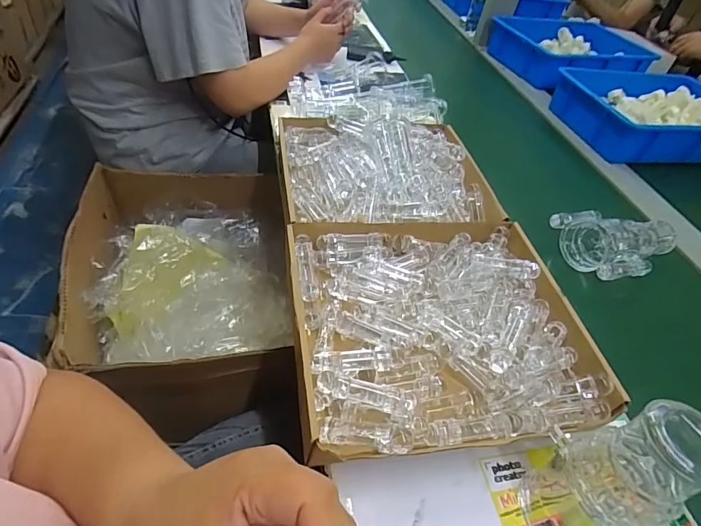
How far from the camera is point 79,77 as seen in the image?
0.802 metres

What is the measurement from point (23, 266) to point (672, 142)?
1842 millimetres

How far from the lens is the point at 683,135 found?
0.871 m

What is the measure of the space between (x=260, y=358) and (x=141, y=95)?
58.6 centimetres

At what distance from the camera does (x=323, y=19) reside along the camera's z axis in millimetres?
951

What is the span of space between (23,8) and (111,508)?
2.836 metres

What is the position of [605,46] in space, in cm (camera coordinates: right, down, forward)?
(76.9, -65.1, 130.0)

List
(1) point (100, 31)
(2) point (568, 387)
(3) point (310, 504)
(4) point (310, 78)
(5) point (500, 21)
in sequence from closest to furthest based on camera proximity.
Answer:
(3) point (310, 504), (2) point (568, 387), (1) point (100, 31), (4) point (310, 78), (5) point (500, 21)

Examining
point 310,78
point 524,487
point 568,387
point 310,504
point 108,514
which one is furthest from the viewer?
point 310,78

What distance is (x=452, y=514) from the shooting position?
381 millimetres

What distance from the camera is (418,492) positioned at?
15.23 inches

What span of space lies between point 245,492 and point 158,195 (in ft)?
2.524

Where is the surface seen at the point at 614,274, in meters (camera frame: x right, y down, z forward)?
(0.364, 0.016, 0.595)

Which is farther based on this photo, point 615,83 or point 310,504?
point 615,83

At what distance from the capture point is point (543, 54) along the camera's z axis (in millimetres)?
1115

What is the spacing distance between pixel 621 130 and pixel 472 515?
83.8 centimetres

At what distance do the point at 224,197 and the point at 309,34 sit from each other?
0.401m

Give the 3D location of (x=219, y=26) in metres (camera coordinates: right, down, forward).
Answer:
(-0.221, -0.399, 0.727)

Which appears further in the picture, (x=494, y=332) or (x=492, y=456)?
(x=494, y=332)

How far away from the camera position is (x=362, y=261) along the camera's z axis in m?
0.527

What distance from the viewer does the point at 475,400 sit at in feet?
1.433

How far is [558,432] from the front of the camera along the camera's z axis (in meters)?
0.375

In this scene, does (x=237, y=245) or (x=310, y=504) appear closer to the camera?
(x=310, y=504)
